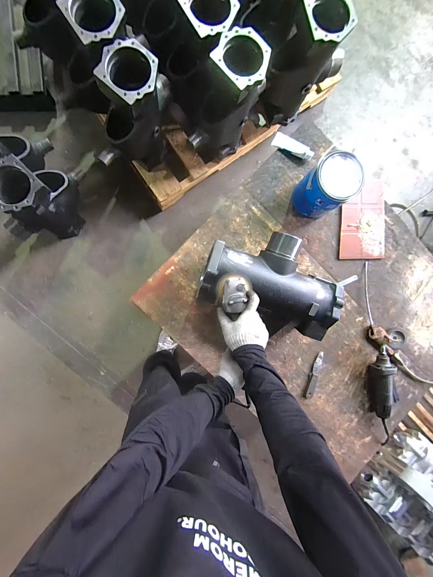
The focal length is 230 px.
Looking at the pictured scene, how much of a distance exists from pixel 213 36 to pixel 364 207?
2.642 ft

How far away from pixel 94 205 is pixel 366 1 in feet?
7.111

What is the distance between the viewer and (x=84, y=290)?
1242 millimetres

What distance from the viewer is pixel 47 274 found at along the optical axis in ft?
3.933

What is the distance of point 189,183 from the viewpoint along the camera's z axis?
4.075ft

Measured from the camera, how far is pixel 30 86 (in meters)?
1.085

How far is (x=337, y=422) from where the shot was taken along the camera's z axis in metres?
0.877

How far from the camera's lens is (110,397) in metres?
1.226

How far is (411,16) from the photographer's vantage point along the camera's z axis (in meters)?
1.719

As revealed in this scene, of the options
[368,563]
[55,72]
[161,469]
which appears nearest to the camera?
[368,563]

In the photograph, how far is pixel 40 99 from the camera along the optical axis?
3.705 feet

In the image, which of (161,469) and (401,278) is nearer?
(161,469)

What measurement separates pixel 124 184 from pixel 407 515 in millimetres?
2185

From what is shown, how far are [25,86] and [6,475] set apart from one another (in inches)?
101.21

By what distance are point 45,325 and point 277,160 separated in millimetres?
1403

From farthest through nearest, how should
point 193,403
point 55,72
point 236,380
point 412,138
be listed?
point 412,138, point 55,72, point 236,380, point 193,403

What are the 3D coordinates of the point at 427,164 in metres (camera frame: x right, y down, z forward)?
(1.415, -0.826, 1.715)

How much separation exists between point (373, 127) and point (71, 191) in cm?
186.7

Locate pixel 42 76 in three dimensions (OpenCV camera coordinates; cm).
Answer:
(-86.2, -102.7, 111.8)

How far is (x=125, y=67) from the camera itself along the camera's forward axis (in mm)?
773

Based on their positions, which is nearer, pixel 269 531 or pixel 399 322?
pixel 269 531

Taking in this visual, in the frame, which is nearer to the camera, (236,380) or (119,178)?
(236,380)

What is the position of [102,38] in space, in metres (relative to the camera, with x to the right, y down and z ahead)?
(-0.371, -0.796, 0.755)
